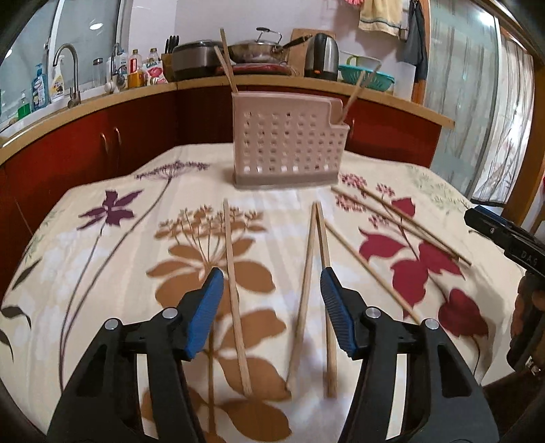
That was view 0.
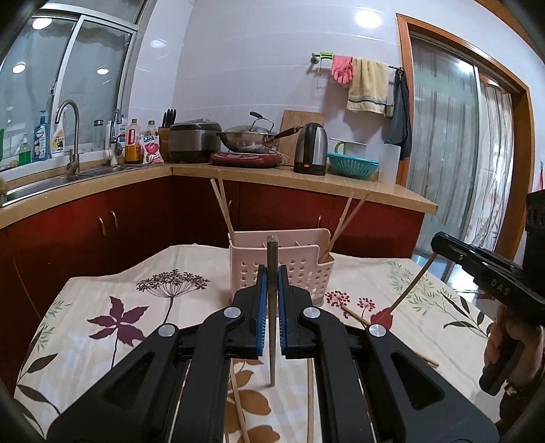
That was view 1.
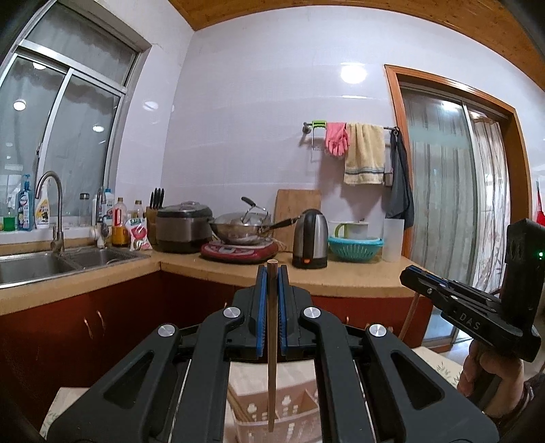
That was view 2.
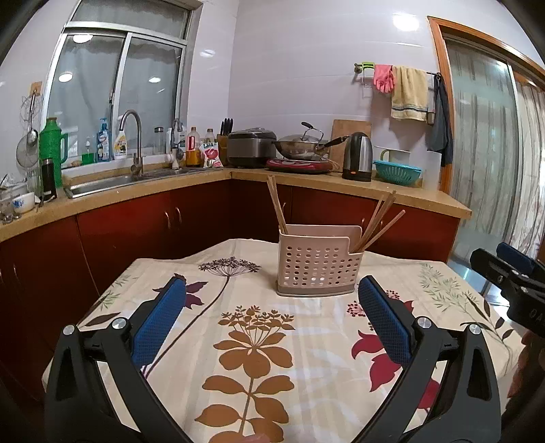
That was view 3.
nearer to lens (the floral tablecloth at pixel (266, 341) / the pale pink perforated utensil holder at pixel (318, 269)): the floral tablecloth
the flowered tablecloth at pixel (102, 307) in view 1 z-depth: 279 mm
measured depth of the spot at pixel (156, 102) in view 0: 657 mm
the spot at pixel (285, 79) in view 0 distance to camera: 600 mm
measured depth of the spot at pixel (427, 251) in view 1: 1376 mm
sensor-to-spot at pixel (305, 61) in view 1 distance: 1045 mm
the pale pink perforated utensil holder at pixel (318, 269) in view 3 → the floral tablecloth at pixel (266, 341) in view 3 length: 178 mm
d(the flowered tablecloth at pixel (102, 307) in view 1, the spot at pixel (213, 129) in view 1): 987 mm
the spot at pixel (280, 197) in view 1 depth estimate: 767 mm
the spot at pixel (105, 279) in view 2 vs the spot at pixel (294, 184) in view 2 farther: the spot at pixel (294, 184) in view 2
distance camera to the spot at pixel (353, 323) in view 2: 605 mm
